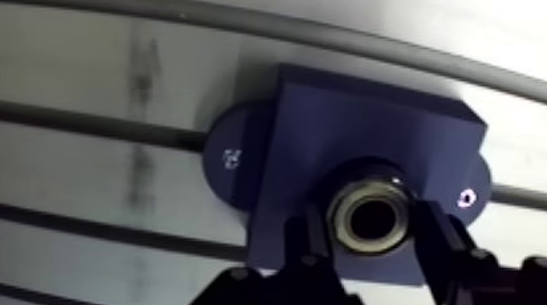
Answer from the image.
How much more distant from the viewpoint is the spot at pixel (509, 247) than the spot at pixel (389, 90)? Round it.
~5 centimeters.
